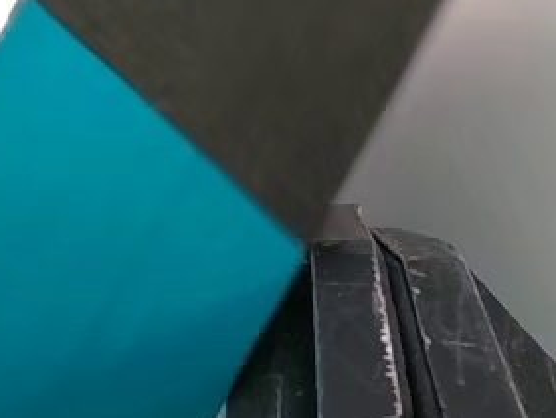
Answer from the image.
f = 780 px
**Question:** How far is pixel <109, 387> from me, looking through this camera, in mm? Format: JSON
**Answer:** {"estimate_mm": 62}

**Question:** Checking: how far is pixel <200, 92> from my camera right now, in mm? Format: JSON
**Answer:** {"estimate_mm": 62}

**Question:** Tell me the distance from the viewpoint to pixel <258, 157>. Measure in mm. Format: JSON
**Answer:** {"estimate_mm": 65}

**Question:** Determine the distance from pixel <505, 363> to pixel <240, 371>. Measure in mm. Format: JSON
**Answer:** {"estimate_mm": 23}

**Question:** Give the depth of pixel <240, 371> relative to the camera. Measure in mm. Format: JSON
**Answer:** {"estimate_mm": 66}

